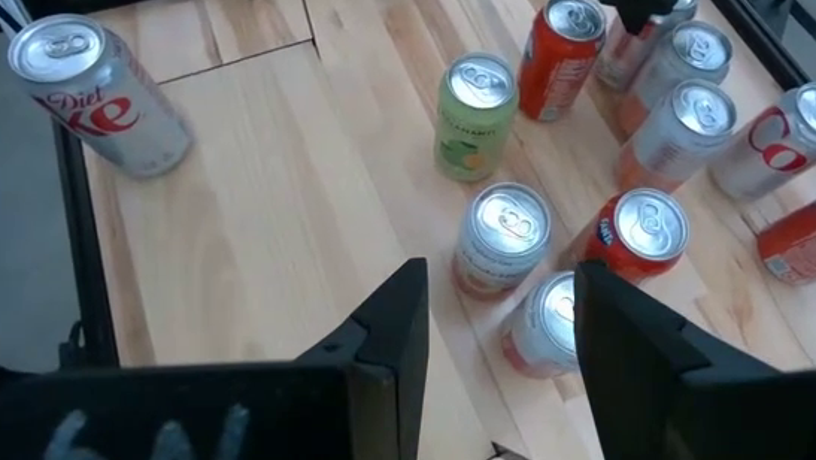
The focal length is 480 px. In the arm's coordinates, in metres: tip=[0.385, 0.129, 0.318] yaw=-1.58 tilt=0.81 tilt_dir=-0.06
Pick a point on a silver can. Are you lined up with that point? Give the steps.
Silver can: pixel (807, 124)
Where the gripper would land if lowered straight down: (456, 386)
Offset right in the picture ≈ 0.282 m
Offset up in the picture ≈ 0.195 m
Picture right, in the arm's axes = (cos(yaw), sin(yaw)) = (cos(-1.58), sin(-1.58)) = (-0.009, -1.000)
Picture up, in the arm's axes = (-sin(yaw), cos(yaw)) = (1.000, -0.009)
Move = offset right * picture right + offset up * picture up = 0.282 * (-0.009, -1.000) + 0.195 * (1.000, -0.009) = (0.192, -0.284) m
Target = tip + move = (0.385, 0.129) + (0.192, -0.284) = (0.577, -0.155) m
Distance to move = sqrt(0.192^2 + (-0.284)^2) = 0.343 m
Lined up (within 0.02 m)? 0.343 >= 0.02, so no
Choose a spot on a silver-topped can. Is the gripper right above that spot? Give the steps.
Silver-topped can: pixel (539, 348)
Where the gripper would land if lowered straight down: (456, 386)
Offset right in the picture ≈ 0.053 m
Offset up in the picture ≈ 0.020 m
Picture right, in the arm's axes = (cos(yaw), sin(yaw)) = (cos(-1.58), sin(-1.58)) = (-0.009, -1.000)
Picture up, in the arm's axes = (-sin(yaw), cos(yaw)) = (1.000, -0.009)
Move = offset right * picture right + offset up * picture up = 0.053 * (-0.009, -1.000) + 0.020 * (1.000, -0.009) = (0.020, -0.053) m
Target = tip + move = (0.385, 0.129) + (0.020, -0.053) = (0.405, 0.076) m
Distance to move = sqrt(0.020^2 + (-0.053)^2) = 0.057 m
Lined up (within 0.02 m)? 0.057 >= 0.02, so no
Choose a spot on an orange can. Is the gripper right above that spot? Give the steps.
Orange can: pixel (566, 38)
Where the gripper would land if lowered straight down: (456, 386)
Offset right in the picture ≈ 0.086 m
Offset up in the picture ≈ 0.264 m
Picture right, in the arm's axes = (cos(yaw), sin(yaw)) = (cos(-1.58), sin(-1.58)) = (-0.009, -1.000)
Picture up, in the arm's axes = (-sin(yaw), cos(yaw)) = (1.000, -0.009)
Move = offset right * picture right + offset up * picture up = 0.086 * (-0.009, -1.000) + 0.264 * (1.000, -0.009) = (0.263, -0.088) m
Target = tip + move = (0.385, 0.129) + (0.263, -0.088) = (0.648, 0.041) m
Distance to move = sqrt(0.263^2 + (-0.088)^2) = 0.277 m
Lined up (within 0.02 m)? 0.277 >= 0.02, so no
